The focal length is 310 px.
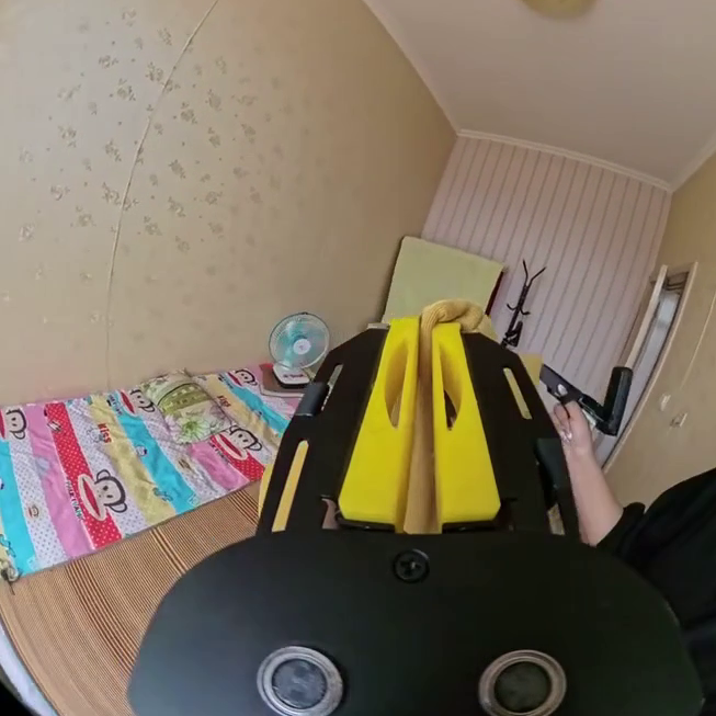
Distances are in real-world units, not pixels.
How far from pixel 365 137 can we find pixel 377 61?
732 millimetres

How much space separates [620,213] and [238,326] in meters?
3.97

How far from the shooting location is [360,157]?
2.41 meters

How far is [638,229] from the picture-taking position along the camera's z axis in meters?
2.22

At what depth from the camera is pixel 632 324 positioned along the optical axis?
2.39m

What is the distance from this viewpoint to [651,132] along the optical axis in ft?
4.55

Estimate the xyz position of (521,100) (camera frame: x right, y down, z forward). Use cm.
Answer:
(149.2, -256.4, 206.5)

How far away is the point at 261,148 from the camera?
1.71 metres

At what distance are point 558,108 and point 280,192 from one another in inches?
106.77

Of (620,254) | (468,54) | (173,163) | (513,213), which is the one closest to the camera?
(173,163)

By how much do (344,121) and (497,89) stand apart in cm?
163.0

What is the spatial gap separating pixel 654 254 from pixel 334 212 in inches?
134.08

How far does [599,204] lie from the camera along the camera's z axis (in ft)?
8.00

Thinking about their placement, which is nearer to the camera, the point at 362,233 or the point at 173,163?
the point at 173,163

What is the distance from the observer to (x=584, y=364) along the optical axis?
270.9cm

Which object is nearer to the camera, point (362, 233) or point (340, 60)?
point (340, 60)

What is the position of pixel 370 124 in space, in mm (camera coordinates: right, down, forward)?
(8, -2066, 2279)

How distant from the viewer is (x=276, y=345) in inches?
87.47

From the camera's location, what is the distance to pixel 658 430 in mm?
1343

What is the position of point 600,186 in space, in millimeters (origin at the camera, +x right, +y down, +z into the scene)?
(2671, -1931, 2392)

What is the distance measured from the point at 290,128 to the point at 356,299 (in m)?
1.87

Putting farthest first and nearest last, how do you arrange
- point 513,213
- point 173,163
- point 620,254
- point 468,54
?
point 513,213
point 620,254
point 468,54
point 173,163

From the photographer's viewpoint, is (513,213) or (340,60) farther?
(513,213)
